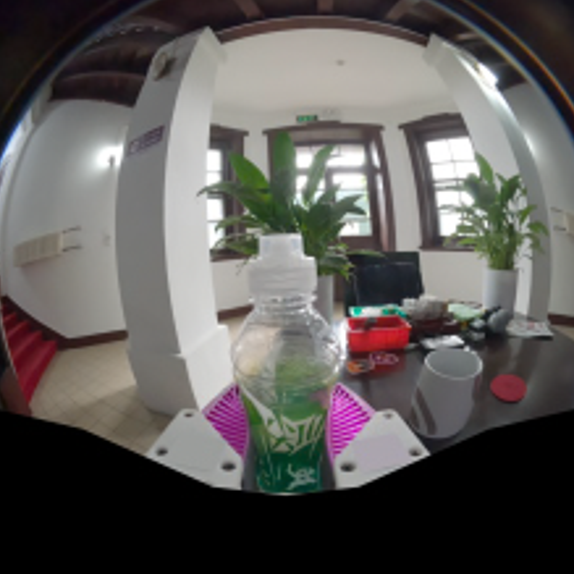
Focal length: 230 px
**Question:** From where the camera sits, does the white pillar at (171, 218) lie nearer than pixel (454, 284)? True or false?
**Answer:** True

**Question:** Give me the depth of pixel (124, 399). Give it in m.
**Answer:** Approx. 1.25 metres

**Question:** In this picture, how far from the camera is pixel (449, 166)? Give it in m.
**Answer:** Approx. 2.37 metres

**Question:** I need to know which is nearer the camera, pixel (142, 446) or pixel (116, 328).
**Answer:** Pixel (142, 446)

